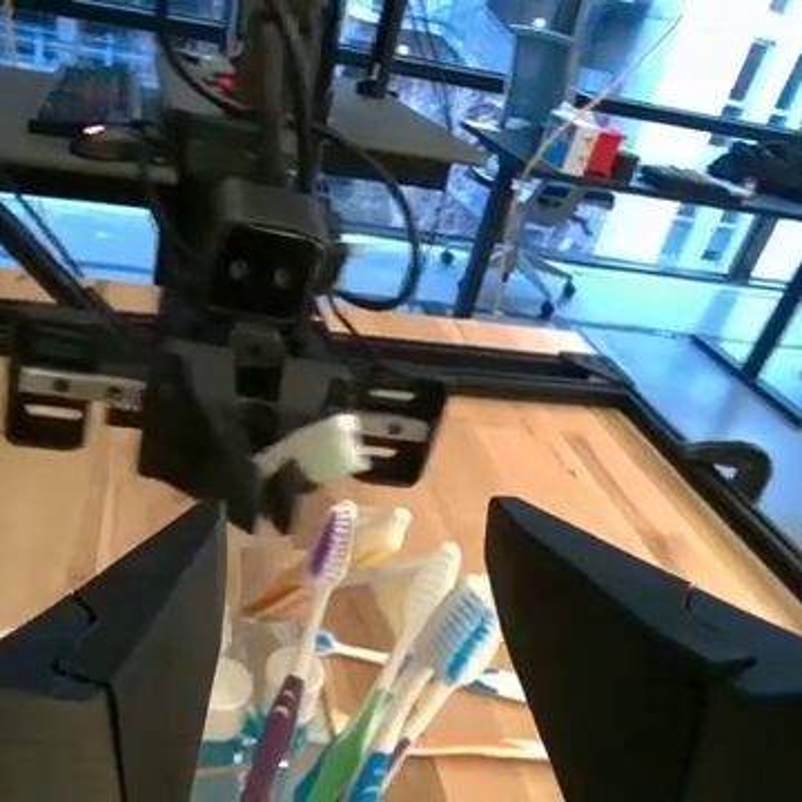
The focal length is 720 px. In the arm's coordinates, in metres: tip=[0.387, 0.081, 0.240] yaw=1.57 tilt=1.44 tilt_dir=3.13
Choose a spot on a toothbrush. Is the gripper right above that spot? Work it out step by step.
Toothbrush: pixel (326, 564)
Going straight down, the gripper lands: below the image
Offset right in the image ≈ 0.011 m
Offset up in the image ≈ 0.106 m
Image right, in the arm's axes = (cos(yaw), sin(yaw)) = (cos(1.57), sin(1.57)) = (0.001, 1.000)
Image up, in the arm's axes = (-sin(yaw), cos(yaw)) = (-1.000, 0.001)
Move = offset right · image right + offset up · image up = 0.011 · (0.001, 1.000) + 0.106 · (-1.000, 0.001) = (-0.106, 0.011) m
Goal = tip + move = (0.387, 0.081) + (-0.106, 0.011) = (0.281, 0.092) m
Length of the move = √((-0.106)² + 0.011²) = 0.107 m
Lined up (within 0.02 m)? 0.107 ≥ 0.02, so no
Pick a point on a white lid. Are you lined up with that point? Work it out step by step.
White lid: pixel (228, 709)
Going straight down, the gripper lands: below the image
Offset right in the image ≈ -0.018 m
Offset up in the image ≈ 0.088 m
Image right, in the arm's axes = (cos(yaw), sin(yaw)) = (cos(1.57), sin(1.57)) = (0.001, 1.000)
Image up, in the arm's axes = (-sin(yaw), cos(yaw)) = (-1.000, 0.001)
Move = offset right · image right + offset up · image up = -0.018 · (0.001, 1.000) + 0.088 · (-1.000, 0.001) = (-0.088, -0.018) m
Goal = tip + move = (0.387, 0.081) + (-0.088, -0.018) = (0.299, 0.063) m
Length of the move = √((-0.088)² + (-0.018)²) = 0.090 m
Lined up (within 0.02 m)? 0.090 ≥ 0.02, so no
